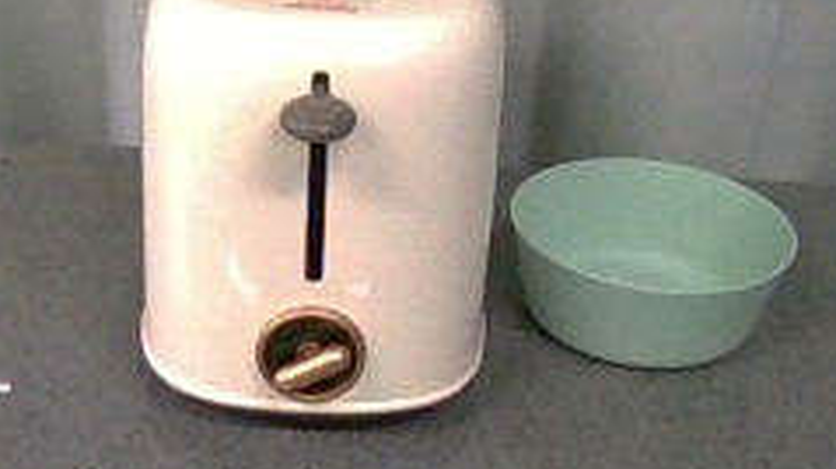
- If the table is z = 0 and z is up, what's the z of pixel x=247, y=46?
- 0.16 metres
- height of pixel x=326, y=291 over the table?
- 0.07 metres
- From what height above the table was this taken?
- 0.31 metres
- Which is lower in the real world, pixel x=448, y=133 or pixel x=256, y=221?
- Pixel x=256, y=221
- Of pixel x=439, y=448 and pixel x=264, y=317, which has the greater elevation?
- Pixel x=264, y=317
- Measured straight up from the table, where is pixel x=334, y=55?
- 0.16 metres
